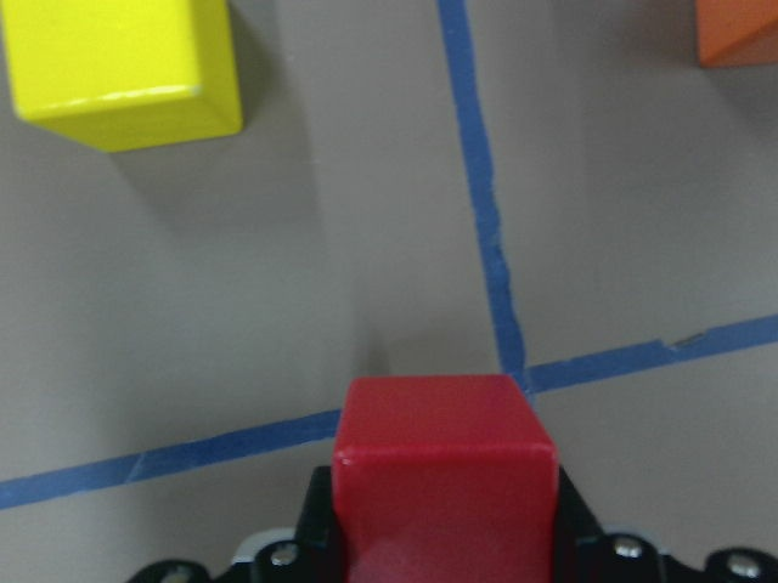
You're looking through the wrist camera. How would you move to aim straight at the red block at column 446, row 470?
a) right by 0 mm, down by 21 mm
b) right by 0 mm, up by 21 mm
b)
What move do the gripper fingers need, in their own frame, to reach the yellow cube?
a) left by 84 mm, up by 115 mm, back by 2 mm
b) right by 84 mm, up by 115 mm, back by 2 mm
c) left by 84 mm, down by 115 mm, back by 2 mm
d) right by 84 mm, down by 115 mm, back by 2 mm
a)
